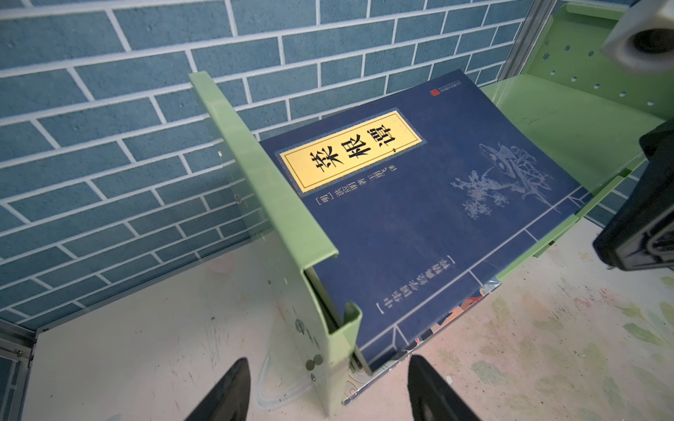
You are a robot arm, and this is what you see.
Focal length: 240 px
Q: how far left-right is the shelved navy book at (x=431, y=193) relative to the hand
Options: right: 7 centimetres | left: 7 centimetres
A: right: 7 centimetres
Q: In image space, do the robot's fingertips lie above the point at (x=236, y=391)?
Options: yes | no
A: yes
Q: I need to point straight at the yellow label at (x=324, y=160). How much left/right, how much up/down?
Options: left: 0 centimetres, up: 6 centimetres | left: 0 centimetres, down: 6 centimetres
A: left: 0 centimetres, up: 6 centimetres
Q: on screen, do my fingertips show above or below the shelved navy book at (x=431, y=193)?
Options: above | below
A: below
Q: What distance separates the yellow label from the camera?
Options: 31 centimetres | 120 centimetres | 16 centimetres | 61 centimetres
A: 16 centimetres
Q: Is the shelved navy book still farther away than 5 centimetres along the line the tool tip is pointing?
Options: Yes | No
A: Yes
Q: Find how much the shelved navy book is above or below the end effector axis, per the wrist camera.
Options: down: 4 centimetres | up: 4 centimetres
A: up: 4 centimetres
